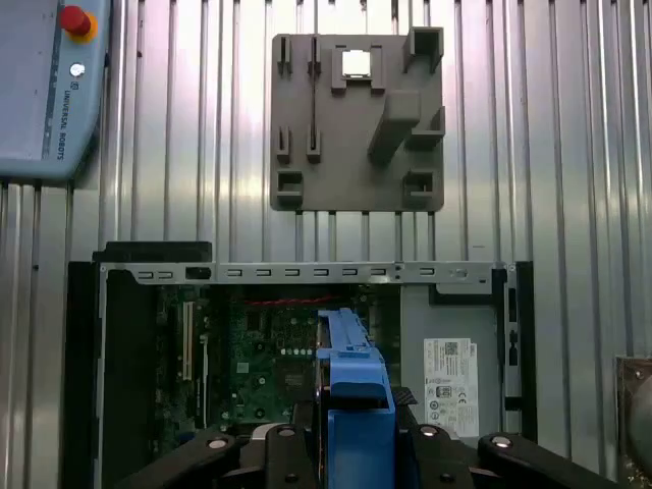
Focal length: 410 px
> What's the distance between the teach pendant located at <51, 92> and point <315, 402>?
19.8 inches
> Distance of the teach pendant located at <51, 92> from the lens?
18.0 inches
> Work out how far point <424, 117> is from the camera's viewpoint.
19.2 inches
> Point <165, 76> or point <315, 402>, farther from camera?
point <165, 76>
> Tell me the distance from the viewpoint to point <144, 242>.
13.6 inches
> Estimate the distance that separates point <404, 171> and point <165, 76>.
12.5 inches
